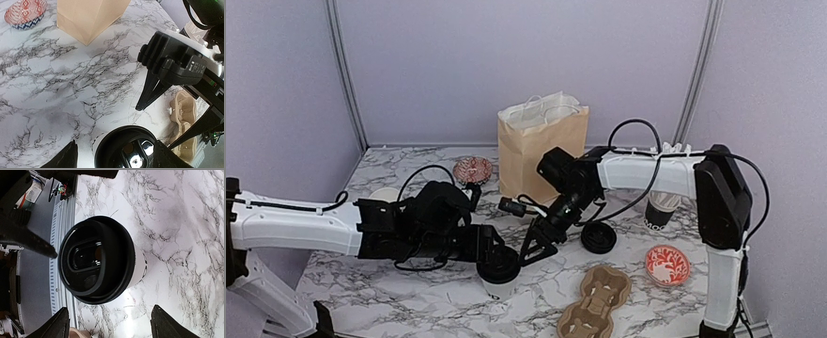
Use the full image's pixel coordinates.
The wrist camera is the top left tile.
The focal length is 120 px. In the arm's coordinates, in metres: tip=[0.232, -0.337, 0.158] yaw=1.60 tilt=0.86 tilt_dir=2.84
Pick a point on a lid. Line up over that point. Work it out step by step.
Lid: pixel (127, 148)
Where the gripper would land: (105, 144)
Gap right in the image ~ 0.024 m
Gap up in the image ~ -0.006 m
Image right, in the arm's axes = (cos(yaw), sin(yaw)) = (cos(1.60), sin(1.60)) = (-0.029, 1.000)
Image up, in the arm's axes = (-sin(yaw), cos(yaw)) = (-1.000, -0.029)
Move = gap right * image right + gap up * image up = 0.024 * (-0.029, 1.000) + (-0.006) * (-1.000, -0.029) = (0.005, 0.024) m
Goal = tip + move = (0.232, -0.337) + (0.005, 0.024) = (0.237, -0.313) m
Length of the move = sqrt(0.005**2 + 0.024**2) = 0.025 m
Lined up to begin with (within 0.02 m)? 0.025 >= 0.02, so no
